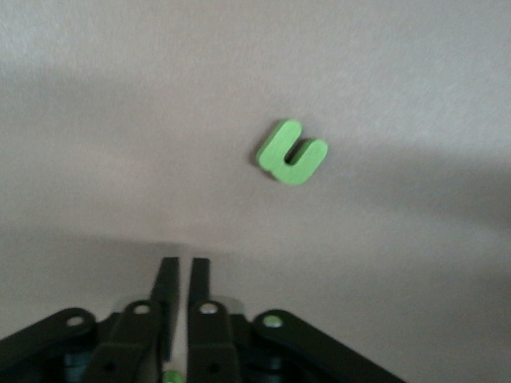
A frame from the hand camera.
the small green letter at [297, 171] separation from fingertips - 7.2 centimetres
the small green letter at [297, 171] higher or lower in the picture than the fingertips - higher
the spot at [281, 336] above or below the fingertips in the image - below
